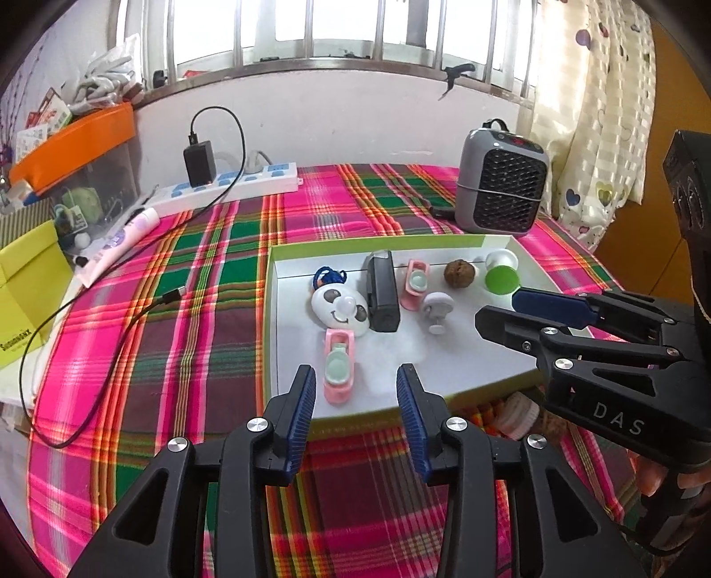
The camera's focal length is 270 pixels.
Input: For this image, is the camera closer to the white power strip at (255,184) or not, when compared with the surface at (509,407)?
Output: no
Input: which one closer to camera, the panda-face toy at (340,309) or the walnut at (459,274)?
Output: Of the panda-face toy at (340,309) and the walnut at (459,274), nearest the camera position is the panda-face toy.
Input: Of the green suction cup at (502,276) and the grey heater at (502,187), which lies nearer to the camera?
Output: From the camera's viewpoint, the closer of the green suction cup at (502,276) and the grey heater at (502,187) is the green suction cup.
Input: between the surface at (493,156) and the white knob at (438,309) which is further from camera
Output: Of the surface at (493,156) and the white knob at (438,309), the camera is farther from the surface at (493,156).
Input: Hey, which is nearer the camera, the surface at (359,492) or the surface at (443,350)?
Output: The surface at (359,492) and the surface at (443,350) differ in depth, and the closer of them is the surface at (359,492).
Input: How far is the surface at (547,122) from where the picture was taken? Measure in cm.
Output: The surface at (547,122) is at a depth of 44.7 centimeters.
